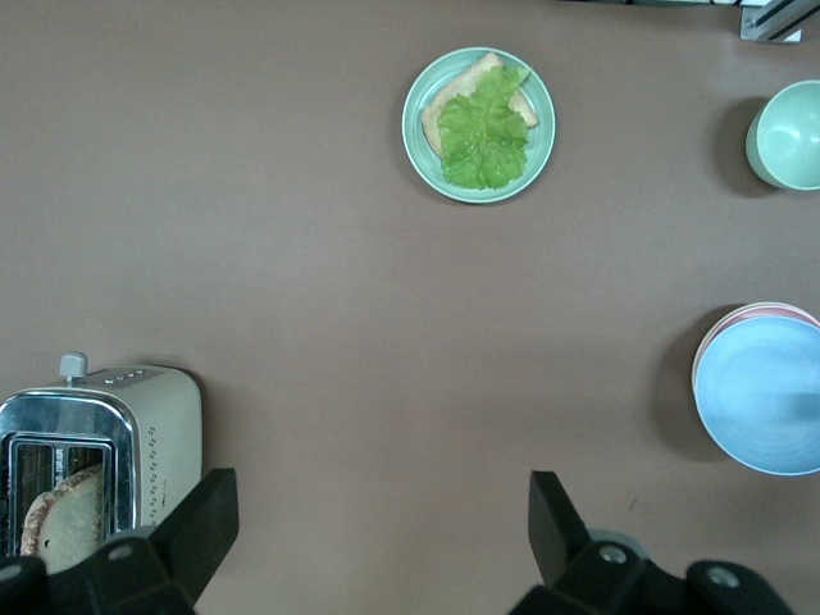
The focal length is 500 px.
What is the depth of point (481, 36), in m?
0.661
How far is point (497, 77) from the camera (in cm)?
63.7
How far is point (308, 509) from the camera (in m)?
0.682
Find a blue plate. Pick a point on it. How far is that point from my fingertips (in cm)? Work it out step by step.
Where the fingertips would meet: at (382, 500), depth ~ 16.4 cm
Blue plate: at (770, 397), depth ~ 66.9 cm
Forward = object depth - fingertip depth = 66.9 - 16.4 = 50.5 cm
Right of the fingertips ~ 49.6 cm
Down from the fingertips ~ 5.3 cm
Total distance = sqrt(forward**2 + right**2 + down**2) = sqrt(50.5**2 + 49.6**2 + 5.3**2) = 71.0 cm
